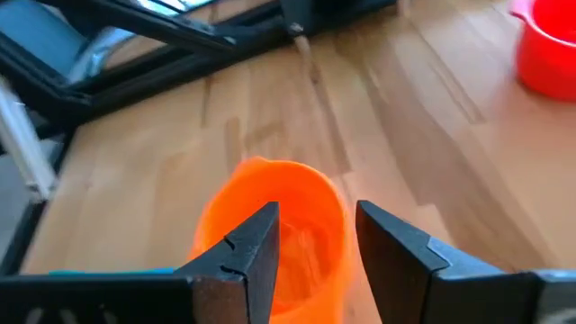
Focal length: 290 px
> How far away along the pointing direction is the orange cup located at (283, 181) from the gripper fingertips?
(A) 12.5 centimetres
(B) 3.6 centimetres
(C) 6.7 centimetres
C
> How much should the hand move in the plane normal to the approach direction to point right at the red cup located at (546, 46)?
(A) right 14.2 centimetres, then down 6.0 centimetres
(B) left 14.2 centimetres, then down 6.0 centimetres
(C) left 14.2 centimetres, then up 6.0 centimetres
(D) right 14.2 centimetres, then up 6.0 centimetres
D
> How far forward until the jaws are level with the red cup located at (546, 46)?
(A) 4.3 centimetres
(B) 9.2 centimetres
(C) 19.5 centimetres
B
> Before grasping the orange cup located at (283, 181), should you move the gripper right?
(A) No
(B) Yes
A
